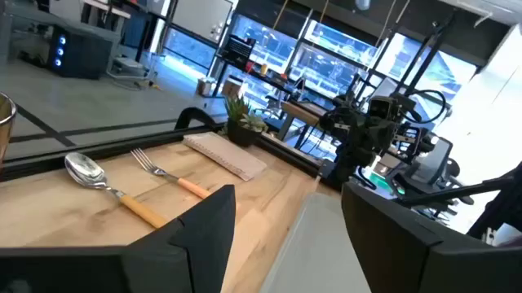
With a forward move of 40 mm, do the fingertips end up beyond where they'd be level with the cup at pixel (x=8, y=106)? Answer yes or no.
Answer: No.
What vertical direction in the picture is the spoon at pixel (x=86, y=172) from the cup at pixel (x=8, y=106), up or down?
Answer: Down.
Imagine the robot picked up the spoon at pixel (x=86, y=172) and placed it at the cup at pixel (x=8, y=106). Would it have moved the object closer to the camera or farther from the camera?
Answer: Closer.
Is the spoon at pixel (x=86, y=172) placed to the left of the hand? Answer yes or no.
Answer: Yes.
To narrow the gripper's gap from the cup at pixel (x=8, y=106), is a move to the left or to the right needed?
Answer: Left.
